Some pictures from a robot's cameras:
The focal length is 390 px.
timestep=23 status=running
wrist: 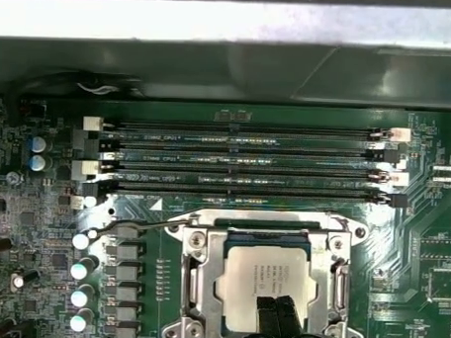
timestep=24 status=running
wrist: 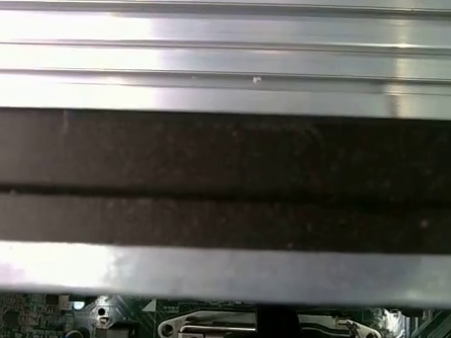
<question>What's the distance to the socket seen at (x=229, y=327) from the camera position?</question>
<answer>~0.18m</answer>
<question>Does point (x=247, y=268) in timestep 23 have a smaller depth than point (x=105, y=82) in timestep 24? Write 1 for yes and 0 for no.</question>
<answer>1</answer>
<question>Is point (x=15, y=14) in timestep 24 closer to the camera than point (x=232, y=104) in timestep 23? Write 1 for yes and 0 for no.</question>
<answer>0</answer>
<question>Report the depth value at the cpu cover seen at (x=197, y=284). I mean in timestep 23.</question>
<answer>~0.20m</answer>
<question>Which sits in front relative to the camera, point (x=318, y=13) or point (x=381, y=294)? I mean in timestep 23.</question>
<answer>point (x=318, y=13)</answer>
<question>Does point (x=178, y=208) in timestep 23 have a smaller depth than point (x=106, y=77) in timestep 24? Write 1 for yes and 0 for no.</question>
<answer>1</answer>
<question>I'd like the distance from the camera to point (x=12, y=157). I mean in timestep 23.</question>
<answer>~0.20m</answer>
